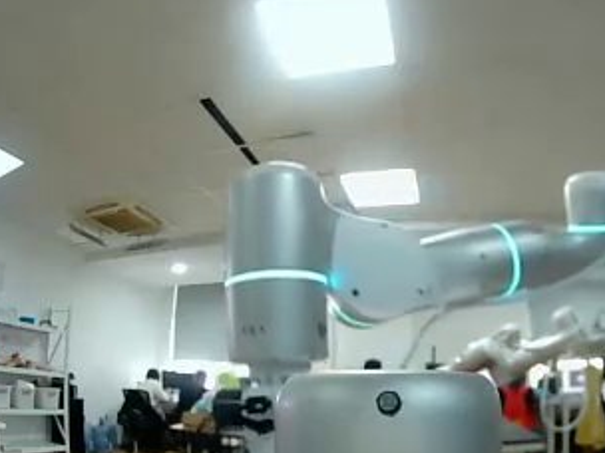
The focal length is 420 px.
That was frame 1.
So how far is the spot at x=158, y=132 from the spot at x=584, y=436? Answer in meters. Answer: 4.49
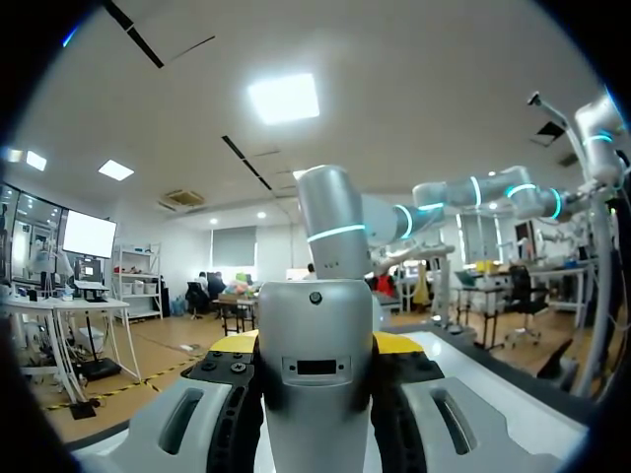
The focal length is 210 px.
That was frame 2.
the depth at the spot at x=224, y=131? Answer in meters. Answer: 2.00
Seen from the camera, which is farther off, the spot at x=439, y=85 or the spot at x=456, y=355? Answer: spot at x=439, y=85
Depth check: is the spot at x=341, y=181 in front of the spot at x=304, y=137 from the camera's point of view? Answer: Yes
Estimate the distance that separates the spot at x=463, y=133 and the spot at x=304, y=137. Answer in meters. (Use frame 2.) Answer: 2.15
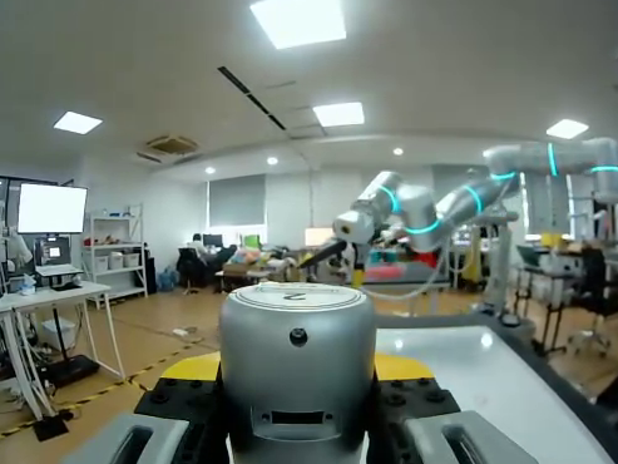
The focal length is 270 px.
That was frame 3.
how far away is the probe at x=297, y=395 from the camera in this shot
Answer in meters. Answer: 0.07
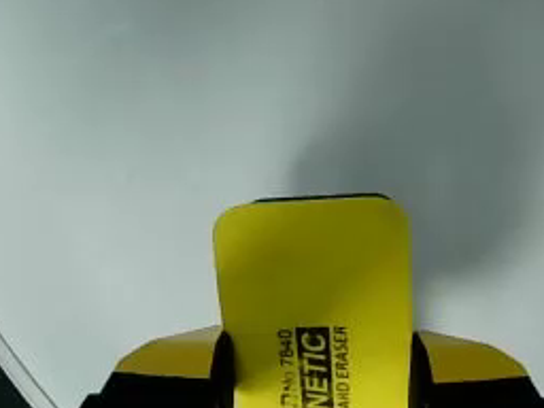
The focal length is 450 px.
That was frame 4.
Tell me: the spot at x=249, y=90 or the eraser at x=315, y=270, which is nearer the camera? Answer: eraser at x=315, y=270
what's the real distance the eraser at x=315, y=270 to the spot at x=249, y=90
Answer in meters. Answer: 0.10
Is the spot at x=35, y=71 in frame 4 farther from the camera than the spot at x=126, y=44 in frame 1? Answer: No
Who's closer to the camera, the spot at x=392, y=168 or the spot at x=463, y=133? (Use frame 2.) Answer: spot at x=463, y=133
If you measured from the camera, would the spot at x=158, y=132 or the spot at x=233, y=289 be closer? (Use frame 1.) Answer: spot at x=233, y=289
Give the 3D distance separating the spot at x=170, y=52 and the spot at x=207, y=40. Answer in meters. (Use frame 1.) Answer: 0.24
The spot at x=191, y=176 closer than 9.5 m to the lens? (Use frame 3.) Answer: Yes
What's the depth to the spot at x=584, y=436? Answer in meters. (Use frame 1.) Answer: 2.93
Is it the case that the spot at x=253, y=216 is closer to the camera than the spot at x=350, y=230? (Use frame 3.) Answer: No
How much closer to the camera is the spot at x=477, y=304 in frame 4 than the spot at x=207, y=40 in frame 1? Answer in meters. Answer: 1.93
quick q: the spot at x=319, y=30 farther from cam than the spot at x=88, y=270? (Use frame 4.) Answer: No
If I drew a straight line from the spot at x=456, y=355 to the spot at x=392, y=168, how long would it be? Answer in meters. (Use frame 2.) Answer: 3.26
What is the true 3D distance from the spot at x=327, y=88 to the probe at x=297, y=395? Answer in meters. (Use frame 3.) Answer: 3.02
